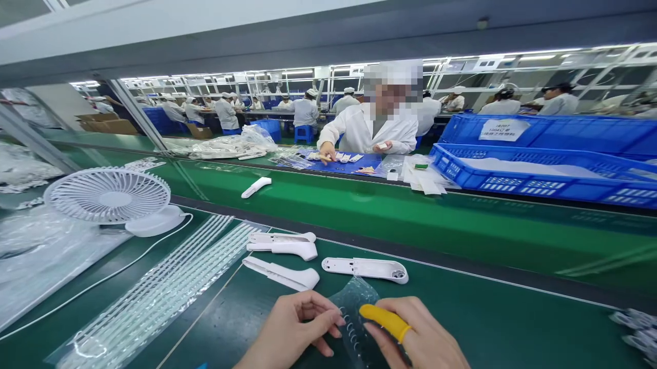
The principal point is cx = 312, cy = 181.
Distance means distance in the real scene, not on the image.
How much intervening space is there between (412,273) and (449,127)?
1.93m

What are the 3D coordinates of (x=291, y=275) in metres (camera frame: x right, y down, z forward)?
(-0.035, 0.209, 0.267)

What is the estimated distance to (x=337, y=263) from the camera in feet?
0.97

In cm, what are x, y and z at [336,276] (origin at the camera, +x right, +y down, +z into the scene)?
(4.4, 22.3, 28.4)

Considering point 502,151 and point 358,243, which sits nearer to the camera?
point 358,243

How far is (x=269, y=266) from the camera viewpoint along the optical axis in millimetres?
282

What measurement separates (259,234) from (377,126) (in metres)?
0.91

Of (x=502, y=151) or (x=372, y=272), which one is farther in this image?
(x=502, y=151)

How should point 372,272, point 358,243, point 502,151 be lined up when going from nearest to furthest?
point 372,272 → point 358,243 → point 502,151

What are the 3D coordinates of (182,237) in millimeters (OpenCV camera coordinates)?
(-308, 172, 376)

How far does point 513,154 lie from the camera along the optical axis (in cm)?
73.6

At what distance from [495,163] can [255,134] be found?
1172 mm

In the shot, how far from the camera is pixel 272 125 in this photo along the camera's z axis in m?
3.13

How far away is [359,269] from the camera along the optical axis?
0.28 metres

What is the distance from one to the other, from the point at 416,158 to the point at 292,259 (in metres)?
0.74

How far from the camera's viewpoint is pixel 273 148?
931 mm

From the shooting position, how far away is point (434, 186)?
53.4 cm

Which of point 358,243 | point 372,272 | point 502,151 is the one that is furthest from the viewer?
point 502,151

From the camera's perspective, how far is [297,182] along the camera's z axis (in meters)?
0.62

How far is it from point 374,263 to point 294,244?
157 millimetres

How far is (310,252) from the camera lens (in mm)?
310

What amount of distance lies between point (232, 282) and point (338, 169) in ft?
1.92
